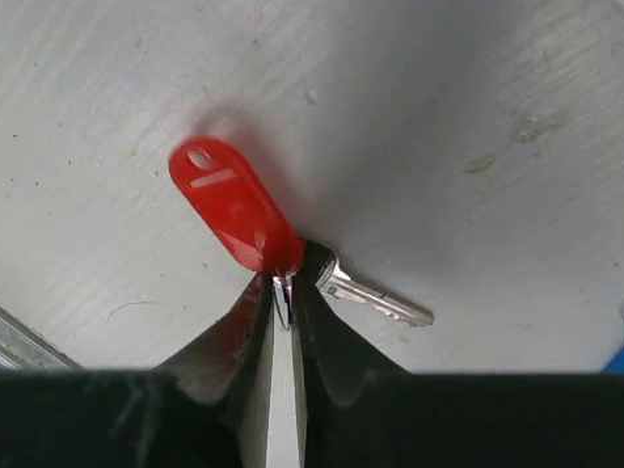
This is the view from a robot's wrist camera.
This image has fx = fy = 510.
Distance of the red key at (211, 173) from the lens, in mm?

approx. 130 mm

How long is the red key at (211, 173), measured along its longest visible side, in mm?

approx. 45 mm

